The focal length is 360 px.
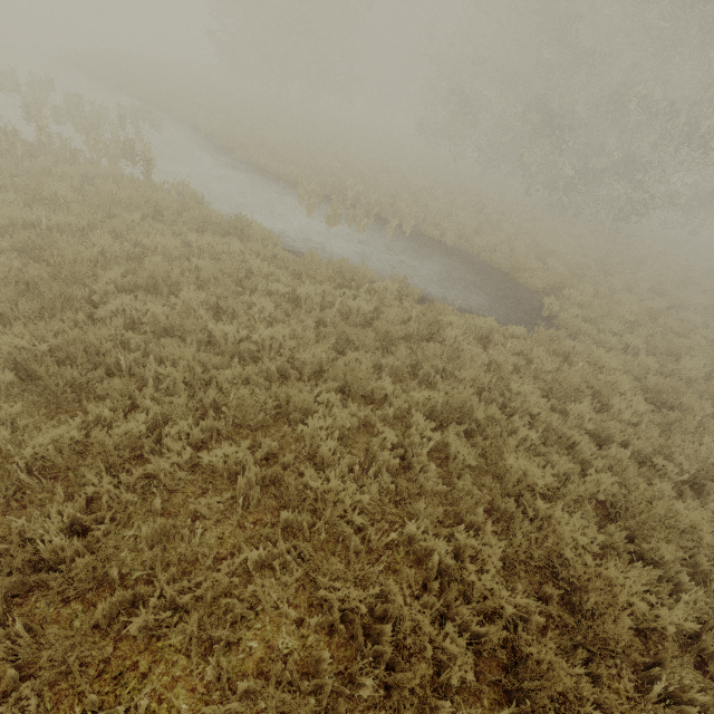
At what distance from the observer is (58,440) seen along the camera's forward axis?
356 cm

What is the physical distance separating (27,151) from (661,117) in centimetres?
2232

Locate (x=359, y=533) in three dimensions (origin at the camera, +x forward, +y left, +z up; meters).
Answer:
(4.03, -0.03, -2.00)

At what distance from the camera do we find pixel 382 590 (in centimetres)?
353

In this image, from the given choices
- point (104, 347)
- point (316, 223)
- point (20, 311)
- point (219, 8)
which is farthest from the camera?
point (219, 8)

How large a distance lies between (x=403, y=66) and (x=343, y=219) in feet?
110

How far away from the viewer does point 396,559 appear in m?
3.91

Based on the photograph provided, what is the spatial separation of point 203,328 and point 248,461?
2.68m

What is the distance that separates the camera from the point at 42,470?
12.3 ft

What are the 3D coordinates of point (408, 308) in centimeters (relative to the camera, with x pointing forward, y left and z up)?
(794, -115, 108)

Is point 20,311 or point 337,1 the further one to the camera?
point 337,1

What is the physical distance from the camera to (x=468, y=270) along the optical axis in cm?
1156

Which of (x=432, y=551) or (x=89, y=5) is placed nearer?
(x=432, y=551)

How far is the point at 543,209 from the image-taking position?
21.3 m

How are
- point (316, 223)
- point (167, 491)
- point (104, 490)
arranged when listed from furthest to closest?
point (316, 223) > point (167, 491) > point (104, 490)

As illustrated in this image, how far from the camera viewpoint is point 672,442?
6391 millimetres

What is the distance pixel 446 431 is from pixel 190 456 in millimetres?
3485

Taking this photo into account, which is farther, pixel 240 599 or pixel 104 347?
pixel 104 347

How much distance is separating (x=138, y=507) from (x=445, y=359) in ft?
16.2

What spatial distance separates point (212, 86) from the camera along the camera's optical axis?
27.6m

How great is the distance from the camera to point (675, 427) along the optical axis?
657 cm

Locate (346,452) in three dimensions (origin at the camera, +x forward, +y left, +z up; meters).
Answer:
(4.85, 0.14, -1.30)

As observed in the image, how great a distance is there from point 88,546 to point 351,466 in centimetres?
270
